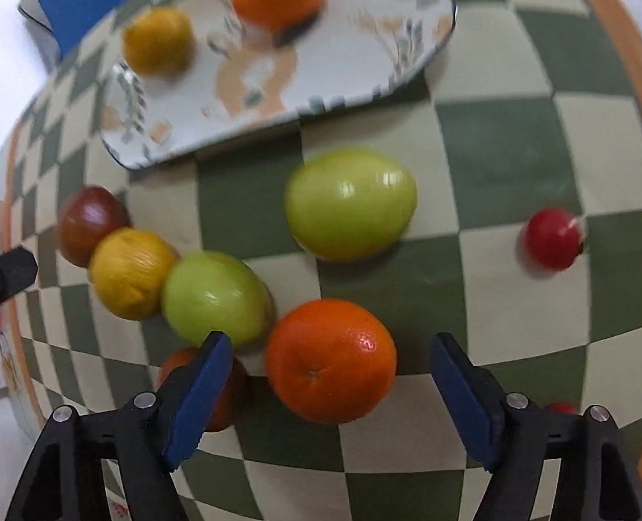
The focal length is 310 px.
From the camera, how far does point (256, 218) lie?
7.35 inches

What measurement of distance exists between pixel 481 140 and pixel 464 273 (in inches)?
2.90

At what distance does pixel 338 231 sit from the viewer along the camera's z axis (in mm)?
128

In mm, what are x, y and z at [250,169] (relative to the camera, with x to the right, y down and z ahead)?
(-44, -57, 187)

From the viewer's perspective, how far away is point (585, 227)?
0.423 feet

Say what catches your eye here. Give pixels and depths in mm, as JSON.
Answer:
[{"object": "patterned oval plate", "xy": [398, 60], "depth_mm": 144}]

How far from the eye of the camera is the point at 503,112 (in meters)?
0.141

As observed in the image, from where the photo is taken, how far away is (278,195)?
0.597ft

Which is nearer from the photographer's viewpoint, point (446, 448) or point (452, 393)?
point (452, 393)

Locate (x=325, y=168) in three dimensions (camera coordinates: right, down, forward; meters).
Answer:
(0.002, -0.038, 0.127)

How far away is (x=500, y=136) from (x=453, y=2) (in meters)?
0.083

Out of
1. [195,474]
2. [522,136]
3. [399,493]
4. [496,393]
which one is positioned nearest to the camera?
[496,393]

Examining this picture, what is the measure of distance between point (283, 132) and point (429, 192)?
9.3cm

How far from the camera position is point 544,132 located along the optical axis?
0.133m

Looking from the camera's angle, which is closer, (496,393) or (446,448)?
(496,393)

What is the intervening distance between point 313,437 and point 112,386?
0.212 meters

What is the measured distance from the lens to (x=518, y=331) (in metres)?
0.144

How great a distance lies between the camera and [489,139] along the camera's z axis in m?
0.144
